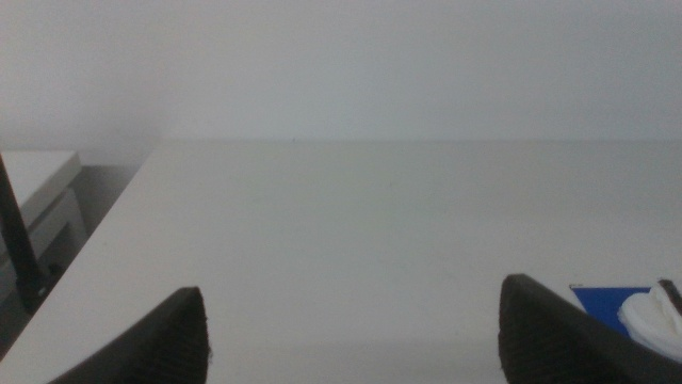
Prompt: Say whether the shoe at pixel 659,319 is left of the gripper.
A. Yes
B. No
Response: B. No

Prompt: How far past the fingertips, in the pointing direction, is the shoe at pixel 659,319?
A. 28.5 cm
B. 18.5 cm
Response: B. 18.5 cm

